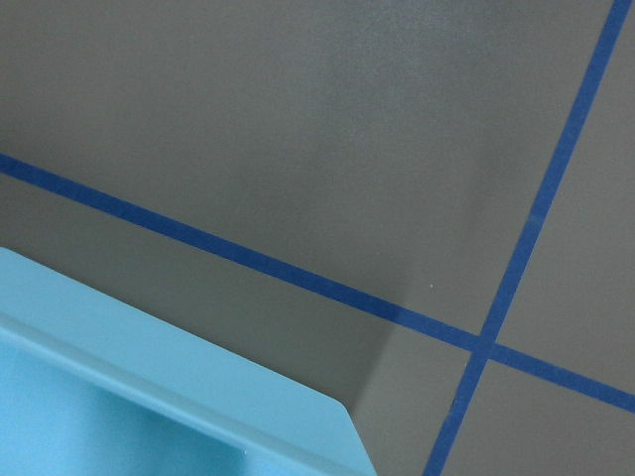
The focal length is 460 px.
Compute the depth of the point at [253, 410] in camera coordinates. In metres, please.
0.188 metres.
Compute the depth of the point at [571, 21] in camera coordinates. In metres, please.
0.251 metres.
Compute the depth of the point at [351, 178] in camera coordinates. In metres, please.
0.254 metres.
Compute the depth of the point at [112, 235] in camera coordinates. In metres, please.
0.253 metres.
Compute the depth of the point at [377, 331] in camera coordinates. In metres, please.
0.259 metres.
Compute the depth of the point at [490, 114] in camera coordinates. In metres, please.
0.253 metres.
